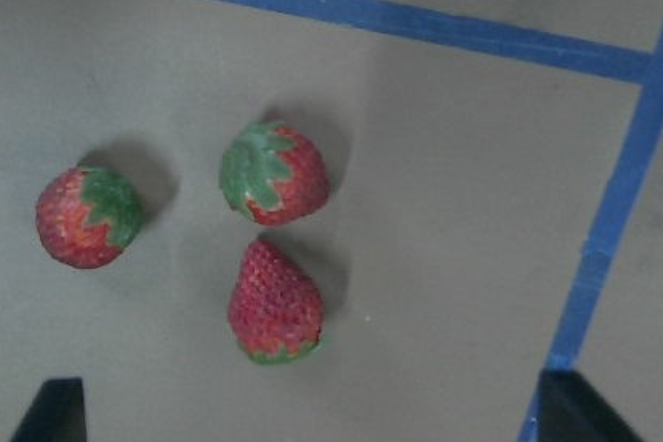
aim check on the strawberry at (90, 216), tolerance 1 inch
no
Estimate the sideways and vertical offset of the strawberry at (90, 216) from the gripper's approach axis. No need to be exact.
left: 2 inches; up: 1 inch
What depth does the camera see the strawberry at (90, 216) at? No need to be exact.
9 inches
